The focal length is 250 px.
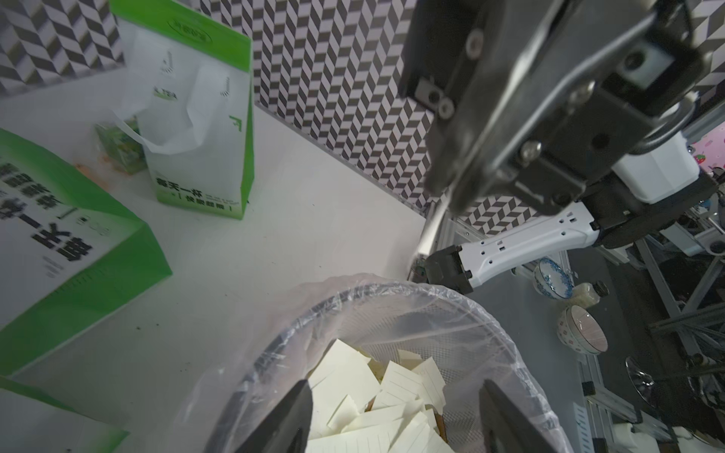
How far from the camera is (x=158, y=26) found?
0.251m

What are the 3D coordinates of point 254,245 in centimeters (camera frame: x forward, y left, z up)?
(44.1, 22.8, -0.5)

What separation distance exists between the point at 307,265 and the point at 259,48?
0.479 meters

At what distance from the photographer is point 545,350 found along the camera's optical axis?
0.609m

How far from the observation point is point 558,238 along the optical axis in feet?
1.193

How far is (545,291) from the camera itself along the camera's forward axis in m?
0.671

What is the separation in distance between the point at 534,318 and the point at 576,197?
2.120 ft

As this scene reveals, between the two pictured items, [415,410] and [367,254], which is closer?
[415,410]

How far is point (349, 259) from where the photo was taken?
513 millimetres

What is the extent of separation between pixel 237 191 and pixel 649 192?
55.0cm

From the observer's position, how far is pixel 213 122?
0.310 metres

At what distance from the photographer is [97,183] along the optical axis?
38.2 centimetres

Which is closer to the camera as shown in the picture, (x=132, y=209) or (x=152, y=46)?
(x=152, y=46)

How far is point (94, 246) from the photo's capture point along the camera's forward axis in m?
0.256

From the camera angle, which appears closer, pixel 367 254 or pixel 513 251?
pixel 513 251

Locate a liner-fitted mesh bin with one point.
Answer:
(411, 313)

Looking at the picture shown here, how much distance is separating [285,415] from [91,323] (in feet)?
1.276

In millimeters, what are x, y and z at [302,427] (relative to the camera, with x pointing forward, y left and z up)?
(82, 27, -56)
